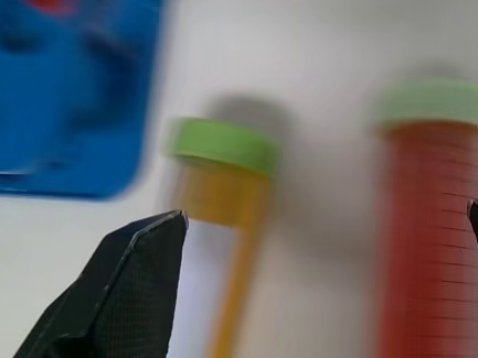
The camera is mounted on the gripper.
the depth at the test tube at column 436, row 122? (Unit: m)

0.123 metres

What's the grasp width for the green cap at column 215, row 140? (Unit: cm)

1.2 centimetres

